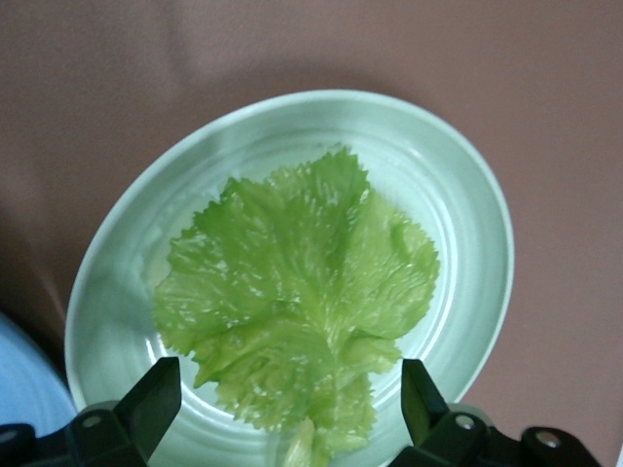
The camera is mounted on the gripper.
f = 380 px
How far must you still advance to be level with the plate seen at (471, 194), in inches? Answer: Approximately 0.5 in
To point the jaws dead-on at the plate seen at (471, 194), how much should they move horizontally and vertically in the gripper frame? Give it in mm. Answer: 81 mm to the right, then 81 mm up
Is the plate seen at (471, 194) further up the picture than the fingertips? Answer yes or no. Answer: Yes
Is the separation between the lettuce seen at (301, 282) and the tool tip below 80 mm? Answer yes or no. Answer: Yes
